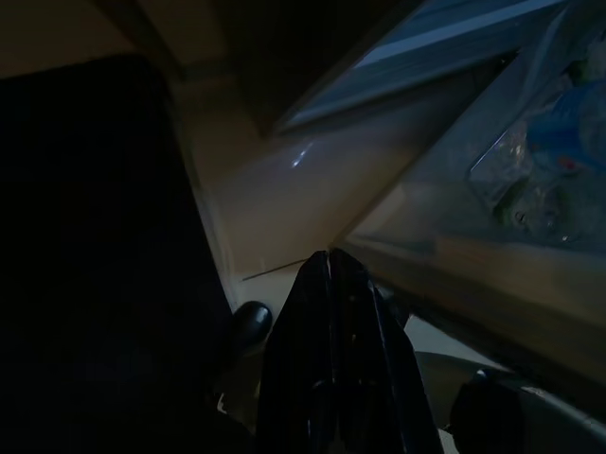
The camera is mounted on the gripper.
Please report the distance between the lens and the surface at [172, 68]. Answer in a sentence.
The estimated depth of the surface at [172, 68] from the camera is 613 mm.
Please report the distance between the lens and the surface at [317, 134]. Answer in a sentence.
The estimated depth of the surface at [317, 134] from the camera is 685 mm.
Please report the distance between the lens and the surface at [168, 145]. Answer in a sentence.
The estimated depth of the surface at [168, 145] from the camera is 617 mm.
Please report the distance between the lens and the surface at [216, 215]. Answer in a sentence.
The estimated depth of the surface at [216, 215] from the camera is 639 mm.
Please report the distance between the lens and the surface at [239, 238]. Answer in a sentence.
The estimated depth of the surface at [239, 238] from the camera is 649 mm.
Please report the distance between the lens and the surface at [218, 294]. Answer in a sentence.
The estimated depth of the surface at [218, 294] from the camera is 640 mm.
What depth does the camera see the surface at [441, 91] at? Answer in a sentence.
The distance between the lens and the surface at [441, 91] is 787 mm.
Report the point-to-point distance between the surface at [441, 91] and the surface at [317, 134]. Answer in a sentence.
A straight line from the surface at [441, 91] to the surface at [317, 134] would be 298 mm long.
